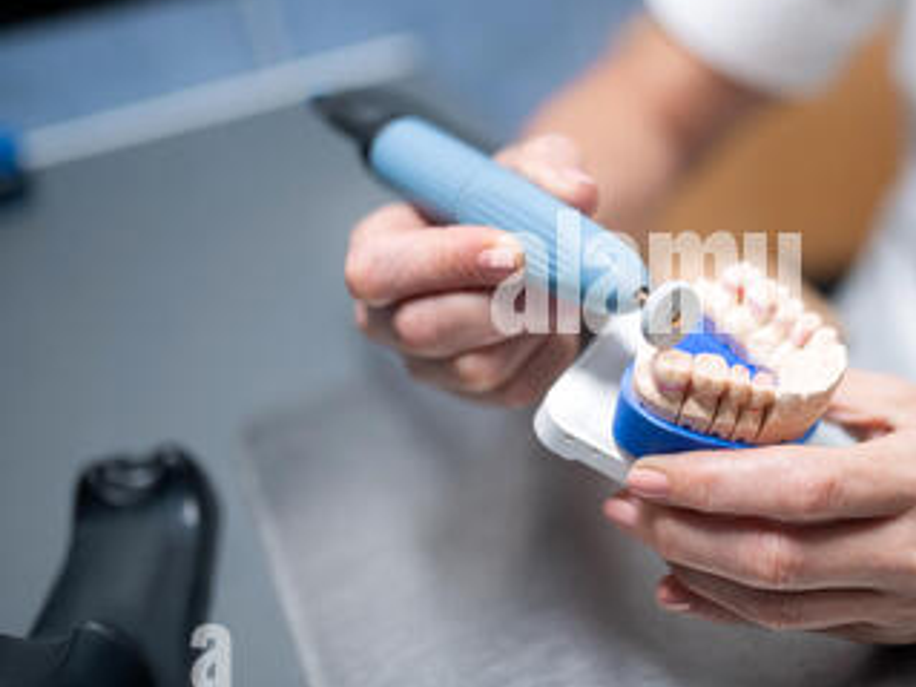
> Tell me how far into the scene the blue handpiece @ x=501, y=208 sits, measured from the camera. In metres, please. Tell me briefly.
The blue handpiece @ x=501, y=208 appears at a camera distance of 0.498 metres.
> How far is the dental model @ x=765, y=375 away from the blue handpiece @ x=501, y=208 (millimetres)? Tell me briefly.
The Euclidean distance from the dental model @ x=765, y=375 to the blue handpiece @ x=501, y=208 measures 109 millimetres.
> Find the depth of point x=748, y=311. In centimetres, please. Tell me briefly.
From where the picture was taken, point x=748, y=311 is about 47.9 centimetres away.
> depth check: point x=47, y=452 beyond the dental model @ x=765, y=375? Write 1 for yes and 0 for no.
1
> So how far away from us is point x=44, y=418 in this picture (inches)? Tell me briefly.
Seen from the camera, point x=44, y=418 lies at a depth of 27.0 inches.
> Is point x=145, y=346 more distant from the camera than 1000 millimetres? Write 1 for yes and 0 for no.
0
